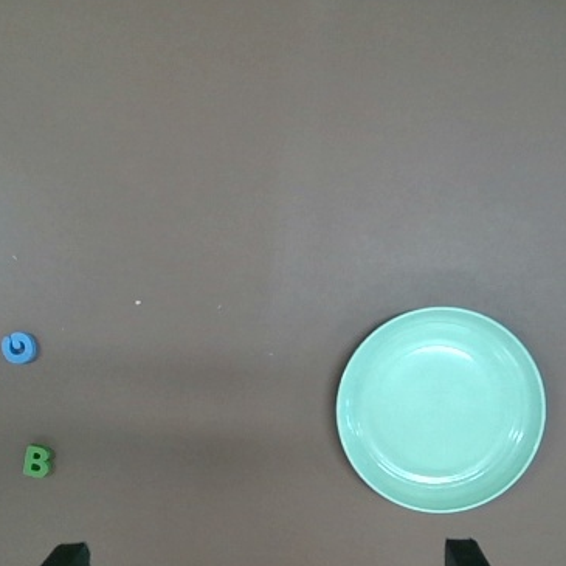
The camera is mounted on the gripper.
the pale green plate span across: 0.198 m
